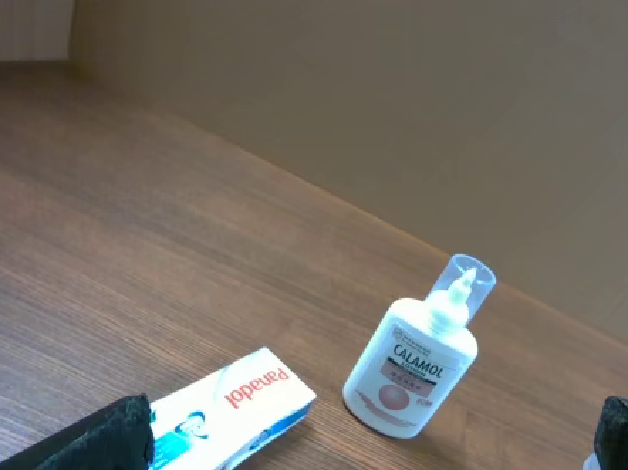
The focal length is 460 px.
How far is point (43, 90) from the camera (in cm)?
53.0
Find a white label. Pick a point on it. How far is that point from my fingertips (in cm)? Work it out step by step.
Where the fingertips would meet: at (373, 419), depth ≈ 9.5 cm
White label: at (409, 374), depth ≈ 29.3 cm
Ahead = object depth - fingertip depth = 29.3 - 9.5 = 19.8 cm
Right of the fingertips ≈ 2.1 cm
Down from the fingertips ≈ 4.1 cm
Total distance = √(ahead² + right² + down²) = √(19.8² + 2.1² + 4.1²) = 20.3 cm
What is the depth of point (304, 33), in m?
0.552
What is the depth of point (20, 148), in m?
0.419
